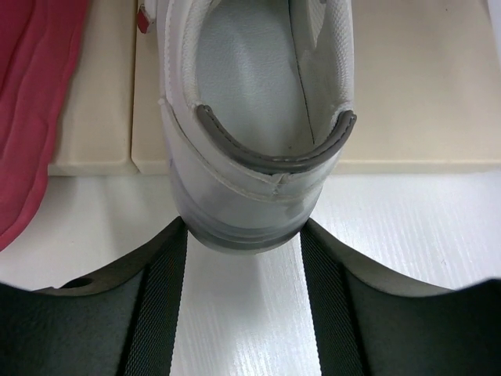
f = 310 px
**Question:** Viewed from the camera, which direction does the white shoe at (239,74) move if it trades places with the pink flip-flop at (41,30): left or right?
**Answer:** left

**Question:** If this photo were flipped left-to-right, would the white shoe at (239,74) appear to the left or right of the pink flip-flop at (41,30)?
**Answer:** left

